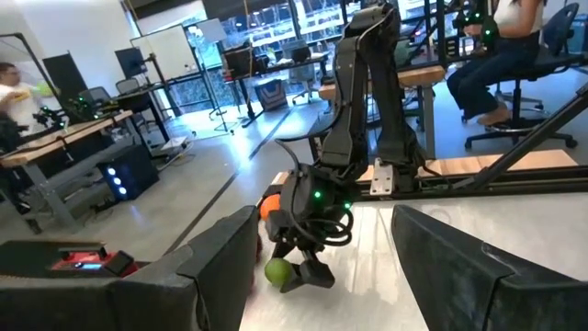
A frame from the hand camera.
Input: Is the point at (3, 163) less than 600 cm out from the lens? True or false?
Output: true
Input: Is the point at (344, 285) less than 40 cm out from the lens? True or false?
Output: false
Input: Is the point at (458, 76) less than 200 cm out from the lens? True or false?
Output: false
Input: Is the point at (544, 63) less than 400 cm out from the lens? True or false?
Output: true
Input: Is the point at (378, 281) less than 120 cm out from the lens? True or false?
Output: true
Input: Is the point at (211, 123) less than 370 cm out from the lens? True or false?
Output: false
